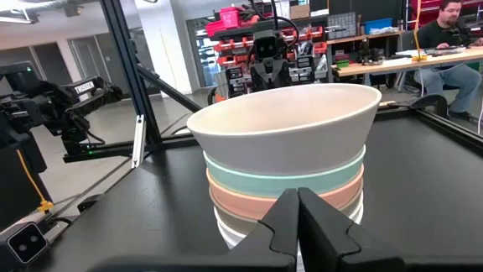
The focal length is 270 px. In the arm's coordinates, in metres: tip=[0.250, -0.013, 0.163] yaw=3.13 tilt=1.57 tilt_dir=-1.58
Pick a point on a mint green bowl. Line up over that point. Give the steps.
Mint green bowl: at (254, 185)
Where the gripper would land: below the image
Offset right in the image ≈ -0.027 m
Offset up in the image ≈ 0.089 m
Image right, in the arm's axes = (cos(yaw), sin(yaw)) = (cos(3.13), sin(3.13)) = (-1.000, 0.012)
Image up, in the arm's axes = (-sin(yaw), cos(yaw)) = (-0.012, -1.000)
Move = offset right · image right + offset up · image up = -0.027 · (-1.000, 0.012) + 0.089 · (-0.012, -1.000) = (0.026, -0.089) m
Goal = tip + move = (0.250, -0.013) + (0.026, -0.089) = (0.276, -0.102) m
Length of the move = √(0.026² + (-0.089)²) = 0.093 m
Lined up already (within 0.02 m)? 0.093 ≥ 0.02, so no
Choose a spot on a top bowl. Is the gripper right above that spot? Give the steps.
Top bowl: at (289, 130)
Where the gripper would land: below the image
Offset right in the image ≈ 0.004 m
Offset up in the image ≈ 0.076 m
Image right, in the arm's axes = (cos(yaw), sin(yaw)) = (cos(3.13), sin(3.13)) = (-1.000, 0.012)
Image up, in the arm's axes = (-sin(yaw), cos(yaw)) = (-0.012, -1.000)
Move = offset right · image right + offset up · image up = 0.004 · (-1.000, 0.012) + 0.076 · (-0.012, -1.000) = (-0.005, -0.076) m
Goal = tip + move = (0.250, -0.013) + (-0.005, -0.076) = (0.245, -0.089) m
Length of the move = √((-0.005)² + (-0.076)²) = 0.076 m
Lined up (within 0.02 m)? 0.076 ≥ 0.02, so no
